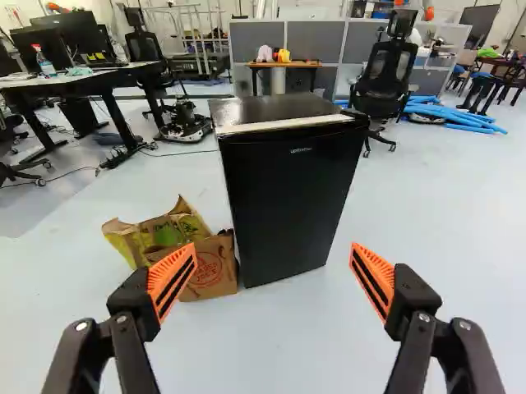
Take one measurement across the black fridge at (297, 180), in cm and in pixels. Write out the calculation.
Actual size ≈ 43.9 cm
Endpoints: (227, 194), (354, 170)
Size in pixels = √((354 - 227)² + (194 - 170)²) = 129 px
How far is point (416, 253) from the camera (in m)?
1.15
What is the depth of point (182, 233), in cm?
106.1
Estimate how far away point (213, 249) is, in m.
0.86
